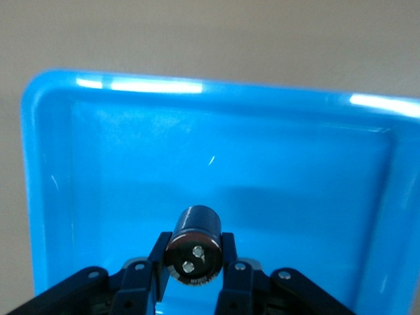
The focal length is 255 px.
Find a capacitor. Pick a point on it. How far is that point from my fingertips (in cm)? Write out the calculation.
Where the fingertips would meet: pixel (196, 256), depth ≈ 16.4 cm
Capacitor: pixel (197, 230), depth ≈ 13.3 cm
Ahead = object depth − fingertip depth = 13.3 − 16.4 = -3.1 cm
Right of the fingertips ≈ 0.3 cm
Down from the fingertips ≈ -2.6 cm
Distance = √(ahead² + right² + down²) = √((-3.1)² + 0.3² + (-2.6)²) = 4.1 cm
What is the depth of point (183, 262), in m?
0.13
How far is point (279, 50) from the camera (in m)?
0.20
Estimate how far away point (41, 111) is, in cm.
20.8
